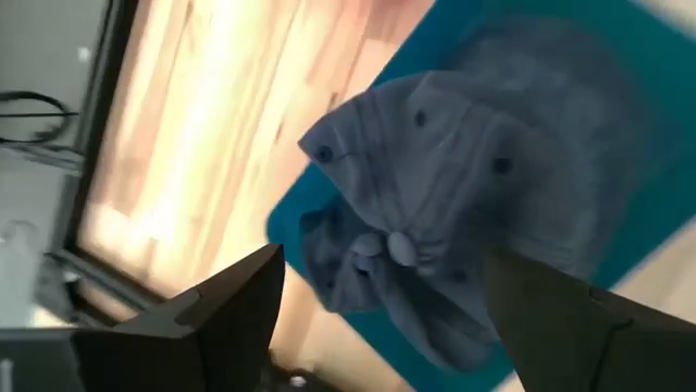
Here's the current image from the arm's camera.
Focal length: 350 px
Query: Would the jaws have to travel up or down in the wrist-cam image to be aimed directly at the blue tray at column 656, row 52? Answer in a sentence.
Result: In the wrist camera image, pointing straight at the blue tray at column 656, row 52 requires the gripper to move up.
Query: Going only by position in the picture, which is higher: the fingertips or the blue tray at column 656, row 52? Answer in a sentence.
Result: The blue tray at column 656, row 52 is higher in the picture.
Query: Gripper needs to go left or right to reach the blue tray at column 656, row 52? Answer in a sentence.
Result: The lateral correction needed for the blue tray at column 656, row 52 is to the right.
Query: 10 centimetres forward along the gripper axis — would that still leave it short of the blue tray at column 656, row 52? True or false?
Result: true
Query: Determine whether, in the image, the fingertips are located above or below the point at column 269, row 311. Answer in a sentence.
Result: The fingertips appear above the point at column 269, row 311 in the image.
